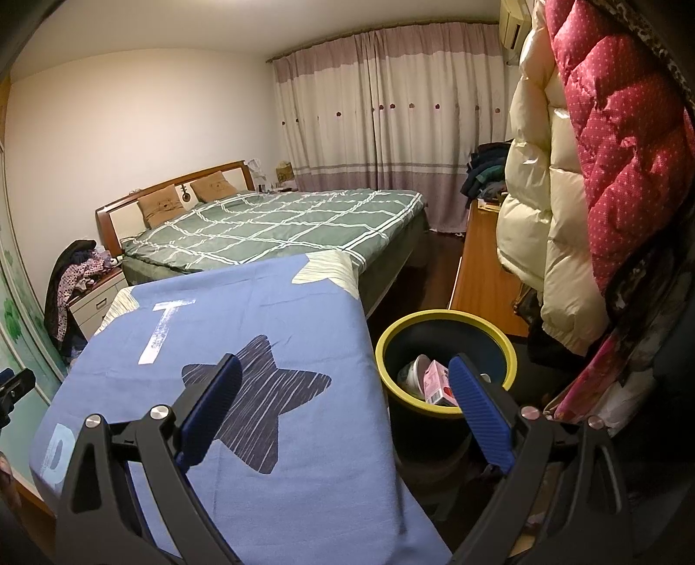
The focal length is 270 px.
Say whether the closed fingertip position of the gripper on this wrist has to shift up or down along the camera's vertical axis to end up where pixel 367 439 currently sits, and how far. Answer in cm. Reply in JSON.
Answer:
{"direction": "down", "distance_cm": 12.3}

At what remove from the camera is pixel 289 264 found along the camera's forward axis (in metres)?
0.583

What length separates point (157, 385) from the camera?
30.9 centimetres

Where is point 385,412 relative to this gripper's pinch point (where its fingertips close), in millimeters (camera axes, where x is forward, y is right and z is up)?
(149, 47, -110)

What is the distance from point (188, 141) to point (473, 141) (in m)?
3.068

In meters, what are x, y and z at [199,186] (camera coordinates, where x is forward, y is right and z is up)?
(2.384, -1.526, 1.031)

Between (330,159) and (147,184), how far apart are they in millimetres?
2188

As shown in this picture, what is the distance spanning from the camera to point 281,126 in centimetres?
320.1

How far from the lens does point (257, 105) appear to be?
2.866 metres

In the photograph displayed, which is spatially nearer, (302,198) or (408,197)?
(408,197)

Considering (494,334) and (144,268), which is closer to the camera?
(494,334)

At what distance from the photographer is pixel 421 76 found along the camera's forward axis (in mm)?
2149

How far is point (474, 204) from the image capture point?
1.745 metres

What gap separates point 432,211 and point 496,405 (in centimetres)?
297.9

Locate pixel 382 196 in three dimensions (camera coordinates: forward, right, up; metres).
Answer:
(2.016, 0.302, 0.693)

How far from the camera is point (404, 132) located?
2.573 meters

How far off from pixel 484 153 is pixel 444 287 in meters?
1.476

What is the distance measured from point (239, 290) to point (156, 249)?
61.84 inches

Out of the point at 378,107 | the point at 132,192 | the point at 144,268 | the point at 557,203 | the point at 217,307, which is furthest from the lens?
the point at 378,107

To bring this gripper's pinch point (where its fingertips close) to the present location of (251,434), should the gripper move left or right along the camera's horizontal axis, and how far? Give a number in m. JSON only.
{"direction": "left", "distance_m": 0.104}

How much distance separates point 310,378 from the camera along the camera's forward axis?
1.050ft

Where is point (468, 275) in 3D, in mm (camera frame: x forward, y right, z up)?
(858, 432, 30)

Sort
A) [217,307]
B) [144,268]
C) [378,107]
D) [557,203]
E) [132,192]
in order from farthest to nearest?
[378,107] > [132,192] > [144,268] > [217,307] > [557,203]

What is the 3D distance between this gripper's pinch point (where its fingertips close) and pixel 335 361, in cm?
22.6

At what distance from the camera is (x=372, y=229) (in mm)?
1363

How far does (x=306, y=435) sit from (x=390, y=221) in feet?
4.497

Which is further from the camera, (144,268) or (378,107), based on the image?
(378,107)
